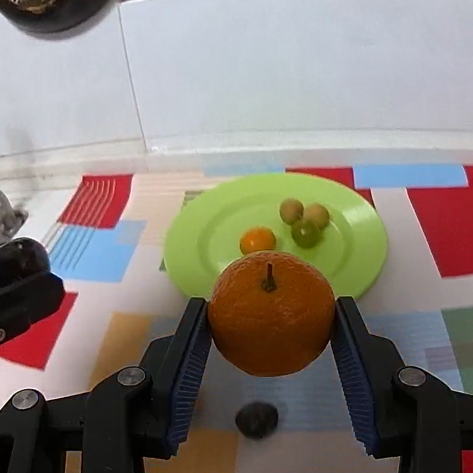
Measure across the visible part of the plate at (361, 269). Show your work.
Physical span ≈ 22.7 cm
Edge pixels: (166, 233), (387, 236)
Span in the image = √((387 - 166)² + (236 - 233)²) = 221 px
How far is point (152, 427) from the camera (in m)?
0.065
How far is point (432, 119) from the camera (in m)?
0.443
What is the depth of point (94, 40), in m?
0.393
